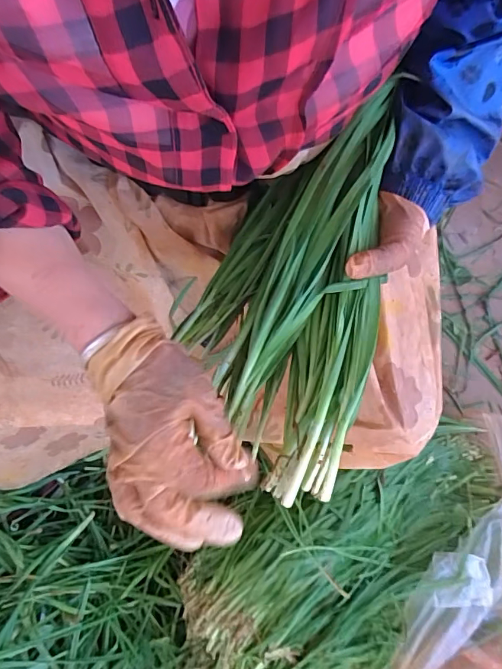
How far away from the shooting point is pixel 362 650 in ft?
2.170

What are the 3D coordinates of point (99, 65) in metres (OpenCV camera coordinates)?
(-0.070, -0.124, 0.204)

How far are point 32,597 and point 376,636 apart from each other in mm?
510

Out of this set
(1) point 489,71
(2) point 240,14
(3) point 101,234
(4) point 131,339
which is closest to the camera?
(2) point 240,14

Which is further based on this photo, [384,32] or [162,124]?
[162,124]

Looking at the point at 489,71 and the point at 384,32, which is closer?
the point at 384,32

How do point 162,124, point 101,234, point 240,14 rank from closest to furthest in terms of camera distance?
point 240,14
point 162,124
point 101,234

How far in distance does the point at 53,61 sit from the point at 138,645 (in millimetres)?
787

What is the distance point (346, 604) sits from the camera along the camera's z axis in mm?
677

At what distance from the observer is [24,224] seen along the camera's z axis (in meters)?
0.288

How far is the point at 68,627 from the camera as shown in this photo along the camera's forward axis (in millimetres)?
643

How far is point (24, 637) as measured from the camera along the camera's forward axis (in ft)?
2.034

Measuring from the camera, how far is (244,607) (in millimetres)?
603

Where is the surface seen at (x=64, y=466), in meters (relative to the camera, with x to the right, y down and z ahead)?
(-0.306, 0.217, 0.730)

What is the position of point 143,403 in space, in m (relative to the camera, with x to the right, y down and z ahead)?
(-0.065, 0.042, 0.269)

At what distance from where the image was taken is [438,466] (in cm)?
75.7

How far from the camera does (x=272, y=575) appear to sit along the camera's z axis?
617mm

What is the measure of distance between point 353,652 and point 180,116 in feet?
2.446

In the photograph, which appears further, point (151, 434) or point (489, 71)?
point (489, 71)

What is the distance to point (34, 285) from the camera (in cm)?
28.9

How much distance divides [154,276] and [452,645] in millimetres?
690

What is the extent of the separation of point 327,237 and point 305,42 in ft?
0.432

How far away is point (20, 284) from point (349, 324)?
0.734 feet
